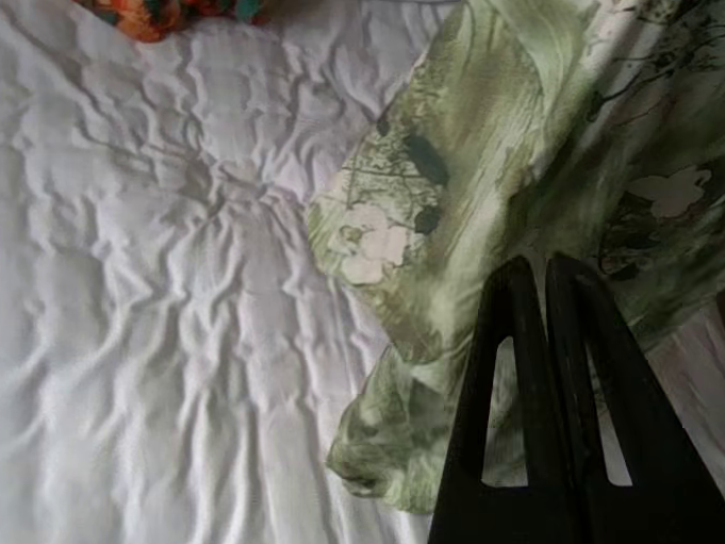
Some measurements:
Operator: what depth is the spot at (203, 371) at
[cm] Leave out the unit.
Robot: 73.6
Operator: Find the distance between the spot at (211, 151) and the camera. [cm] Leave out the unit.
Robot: 87.6
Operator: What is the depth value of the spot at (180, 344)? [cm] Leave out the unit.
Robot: 74.4
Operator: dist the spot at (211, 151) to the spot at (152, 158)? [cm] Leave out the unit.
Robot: 6.7
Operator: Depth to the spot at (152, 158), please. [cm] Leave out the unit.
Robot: 84.9
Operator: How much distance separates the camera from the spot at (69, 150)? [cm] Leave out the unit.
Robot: 82.6
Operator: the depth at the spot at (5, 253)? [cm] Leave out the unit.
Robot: 74.7
